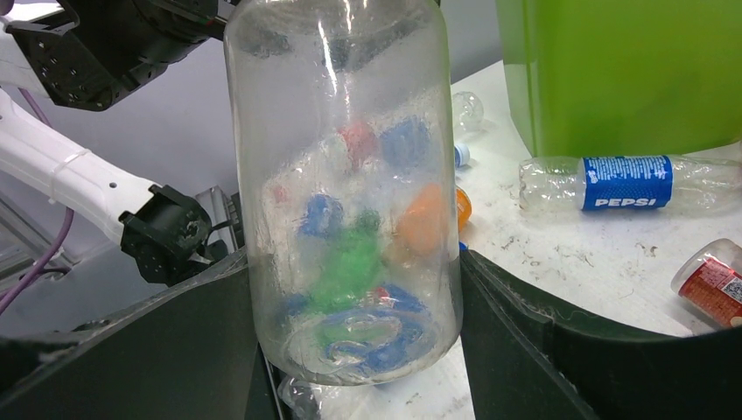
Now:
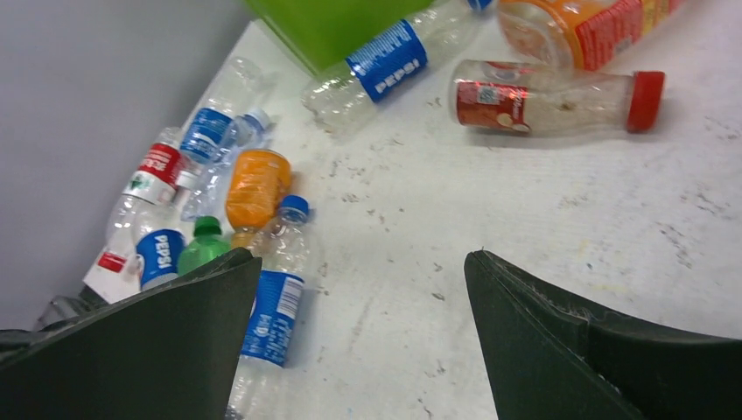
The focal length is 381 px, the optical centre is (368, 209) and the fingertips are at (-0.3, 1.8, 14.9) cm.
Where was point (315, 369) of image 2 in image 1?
[399, 406]
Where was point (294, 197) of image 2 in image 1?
[461, 245]
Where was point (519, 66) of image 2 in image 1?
out of view
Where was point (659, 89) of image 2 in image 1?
out of view
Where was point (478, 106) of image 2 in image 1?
[718, 293]
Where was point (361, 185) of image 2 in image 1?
[529, 275]
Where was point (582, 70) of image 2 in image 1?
out of view
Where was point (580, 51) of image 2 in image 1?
out of view
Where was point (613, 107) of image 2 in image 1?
out of view
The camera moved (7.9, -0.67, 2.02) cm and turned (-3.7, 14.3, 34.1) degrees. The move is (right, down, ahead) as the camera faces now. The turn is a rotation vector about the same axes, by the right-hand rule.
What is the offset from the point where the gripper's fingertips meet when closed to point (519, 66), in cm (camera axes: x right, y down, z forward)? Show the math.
Same point in image 1: out of view, so can't triangulate
Estimated depth ≈ 30.6 cm
Right of the camera = (x - centre x) · depth / focal length = (519 - 368) · 30.6 / 381 = 12.1 cm
Down from the camera = (y - centre y) · depth / focal length = (66 - 209) · 30.6 / 381 = -11.5 cm
From the fingertips = (right, down, depth) - fingertips = (12.1, -11.5, 30.6) - (-0.3, 1.8, 14.9) = (12.4, -13.3, 15.7) cm
Between the fingers? no
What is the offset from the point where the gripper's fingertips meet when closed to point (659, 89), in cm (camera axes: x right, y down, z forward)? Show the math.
Same point in image 1: out of view, so can't triangulate
Estimated depth ≈ 24.9 cm
Right of the camera ≈ 19.3 cm
Down from the camera ≈ -7.9 cm
From the fingertips = (right, down, depth) - fingertips = (19.3, -7.9, 24.9) - (-0.3, 1.8, 14.9) = (19.6, -9.7, 10.0) cm
Between the fingers? no
